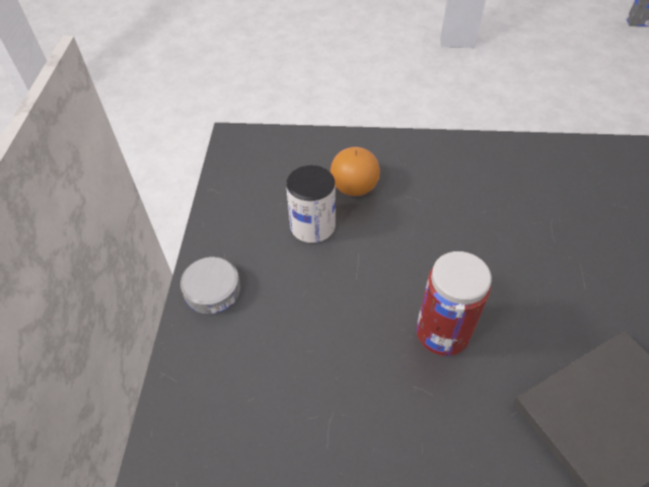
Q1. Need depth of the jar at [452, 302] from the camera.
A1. Around 669 mm.

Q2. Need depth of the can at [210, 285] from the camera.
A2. Around 810 mm.

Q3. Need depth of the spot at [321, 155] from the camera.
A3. Around 1021 mm.

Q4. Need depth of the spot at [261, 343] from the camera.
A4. Around 791 mm.

